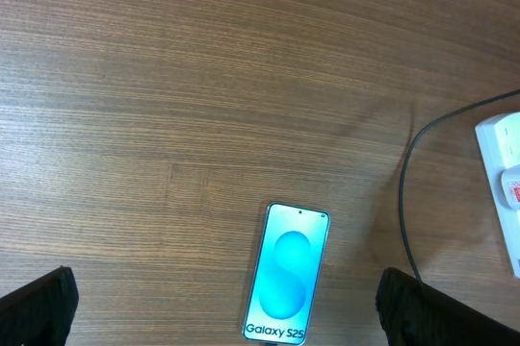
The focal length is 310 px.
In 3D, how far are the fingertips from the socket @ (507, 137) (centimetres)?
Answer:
About 41.7 cm
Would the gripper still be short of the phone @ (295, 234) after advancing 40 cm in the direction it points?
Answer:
No
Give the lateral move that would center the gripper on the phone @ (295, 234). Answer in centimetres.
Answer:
Right: 6.8 cm
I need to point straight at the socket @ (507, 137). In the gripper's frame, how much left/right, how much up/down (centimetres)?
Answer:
Right: 31.7 cm; down: 4.6 cm
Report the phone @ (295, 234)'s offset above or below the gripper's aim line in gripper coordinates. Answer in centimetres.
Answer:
Down: 12.9 cm
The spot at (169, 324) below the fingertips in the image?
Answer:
Yes
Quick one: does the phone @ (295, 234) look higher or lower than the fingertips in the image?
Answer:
Higher
